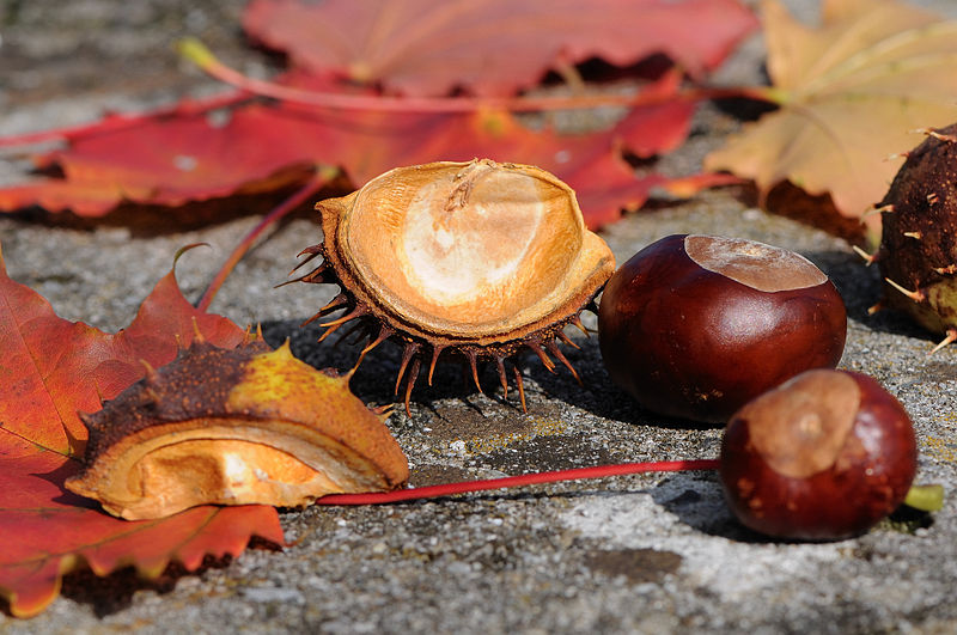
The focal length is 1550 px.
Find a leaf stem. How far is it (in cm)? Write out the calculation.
Pixel: (517, 481)
Edge pixels: (319, 502), (714, 459)
Span in the image = √((714 − 319)² + (502 − 459)²) = 397 px
Actual span ≈ 5.5 cm
Distance from the camera = focal length × actual span ÷ span in the image = 1550 × 5.5 ÷ 397 = 21.5 cm
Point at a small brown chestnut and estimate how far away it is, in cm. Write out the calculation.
Pixel: (715, 324)
Edge pixels: (598, 336), (845, 310)
Span in the image = √((845 − 598)² + (336 − 310)²) = 248 px
Actual span ≈ 3.6 cm
Distance from the camera = focal length × actual span ÷ span in the image = 1550 × 3.6 ÷ 248 = 22.5 cm
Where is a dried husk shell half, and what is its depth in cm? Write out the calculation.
Pixel: (233, 435)
Edge pixels: (87, 445), (386, 428)
Span in the image = √((386 − 87)² + (445 − 428)²) = 299 px
Actual span ≈ 4.0 cm
Distance from the camera = focal length × actual span ÷ span in the image = 1550 × 4.0 ÷ 299 = 20.7 cm
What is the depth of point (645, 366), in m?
0.228
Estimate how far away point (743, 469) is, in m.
0.199
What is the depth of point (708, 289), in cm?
22.3
